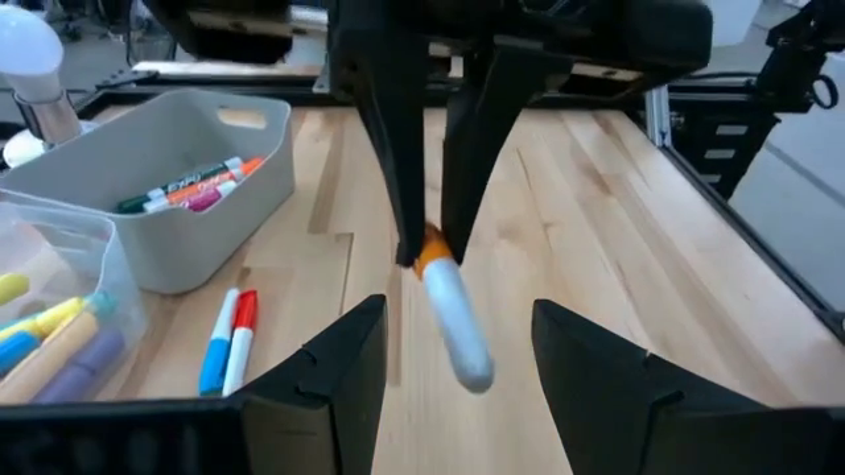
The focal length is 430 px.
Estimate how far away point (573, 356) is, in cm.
8.3
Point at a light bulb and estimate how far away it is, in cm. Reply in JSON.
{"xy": [31, 44], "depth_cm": 36.5}
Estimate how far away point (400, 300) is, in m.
0.33
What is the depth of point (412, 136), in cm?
14.2
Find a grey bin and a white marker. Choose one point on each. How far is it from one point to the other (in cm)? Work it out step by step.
Grey bin: at (172, 137), depth ≈ 42.8 cm
White marker: at (436, 265), depth ≈ 14.2 cm
Gap in the image plane ≈ 28.3 cm
Depth gap = 42.8 − 14.2 = 28.6 cm
Distance = √(gap in the image plane² + depth gap²) = √(28.3² + 28.6²) = 40.2 cm
